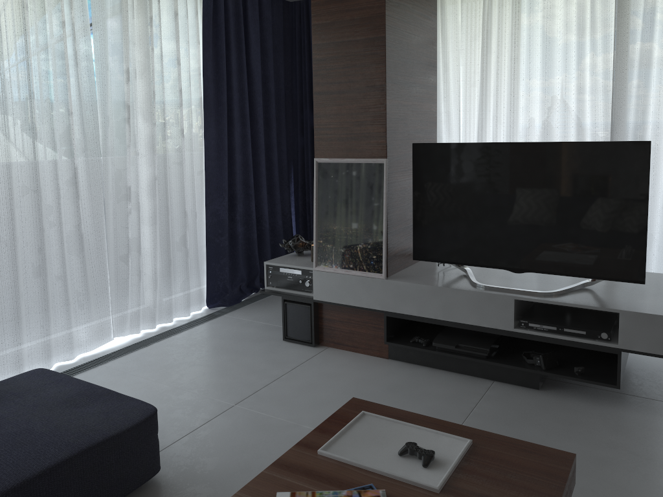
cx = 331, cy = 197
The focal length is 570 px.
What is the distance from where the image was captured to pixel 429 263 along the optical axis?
3.73 meters

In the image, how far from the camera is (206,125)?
4375mm

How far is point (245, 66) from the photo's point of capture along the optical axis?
4.67 metres

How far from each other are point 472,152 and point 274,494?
7.00 ft

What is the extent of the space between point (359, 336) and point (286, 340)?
0.53 meters

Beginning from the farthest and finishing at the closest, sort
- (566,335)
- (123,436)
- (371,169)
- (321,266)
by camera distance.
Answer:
(321,266)
(371,169)
(566,335)
(123,436)

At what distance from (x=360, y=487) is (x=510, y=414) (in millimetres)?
1371

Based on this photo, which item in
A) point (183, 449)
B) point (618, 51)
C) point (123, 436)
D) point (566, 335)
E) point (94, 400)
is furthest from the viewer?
point (618, 51)

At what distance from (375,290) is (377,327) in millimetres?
251

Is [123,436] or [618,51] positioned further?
[618,51]

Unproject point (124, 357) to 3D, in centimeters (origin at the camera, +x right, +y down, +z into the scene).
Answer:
(-128, 99, 354)

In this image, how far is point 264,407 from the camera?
2859mm

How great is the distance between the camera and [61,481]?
1.88 meters

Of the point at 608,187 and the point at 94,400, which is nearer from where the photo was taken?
the point at 94,400

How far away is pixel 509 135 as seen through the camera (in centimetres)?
437

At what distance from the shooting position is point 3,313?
3.16m

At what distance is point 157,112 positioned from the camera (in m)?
4.02

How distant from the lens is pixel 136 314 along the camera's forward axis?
12.8ft

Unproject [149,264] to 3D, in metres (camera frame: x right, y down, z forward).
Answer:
(-1.27, 0.47, 3.99)

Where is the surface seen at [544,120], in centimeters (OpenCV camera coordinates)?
(157, -57, 421)

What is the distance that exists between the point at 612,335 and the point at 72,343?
305cm

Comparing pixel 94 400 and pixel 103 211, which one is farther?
pixel 103 211

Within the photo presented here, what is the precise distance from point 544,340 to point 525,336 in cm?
9
